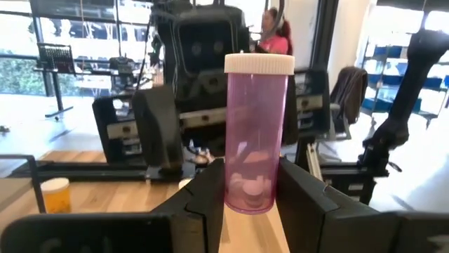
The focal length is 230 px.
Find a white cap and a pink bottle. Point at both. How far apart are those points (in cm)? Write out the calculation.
White cap: at (242, 63), depth: about 8.0 cm
Pink bottle: at (257, 71), depth: about 7.9 cm
Gap across the image: about 0.6 cm
Depth gap = 8.0 - 7.9 = 0.1 cm
Distance = sqrt(gap across the image^2 + depth gap^2) = sqrt(0.6^2 + 0.1^2) = 0.6 cm
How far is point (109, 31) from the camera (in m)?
3.50
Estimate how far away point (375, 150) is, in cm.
66.2
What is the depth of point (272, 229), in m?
0.45
